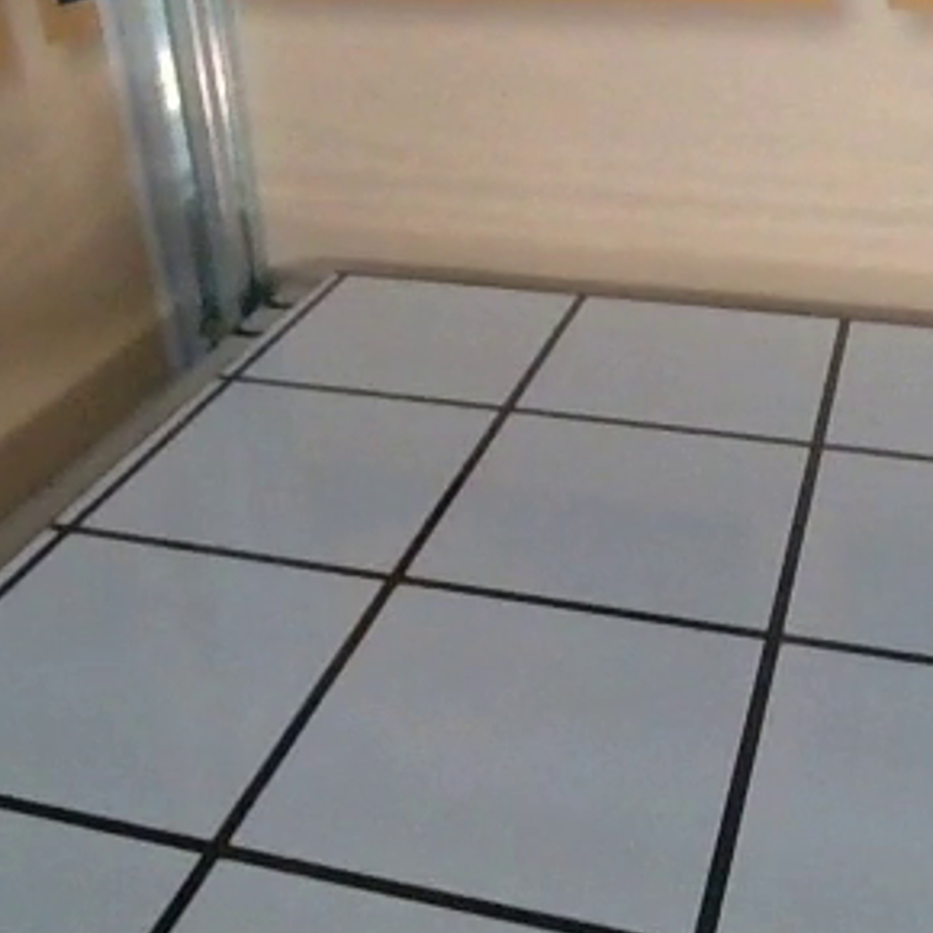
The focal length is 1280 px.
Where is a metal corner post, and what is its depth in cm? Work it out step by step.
Position in the image: (172, 75)
Opposite edges: (118, 92), (241, 66)
Span in pixels = sqrt((241 - 118)^2 + (92 - 66)^2) = 126 px
Actual span ≈ 4.9 cm
Distance = focal length * actual span / span in pixels = 1280 * 4.9 / 126 = 49.8 cm
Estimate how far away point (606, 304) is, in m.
0.484
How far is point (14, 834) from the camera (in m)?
0.262
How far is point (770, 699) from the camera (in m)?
0.293
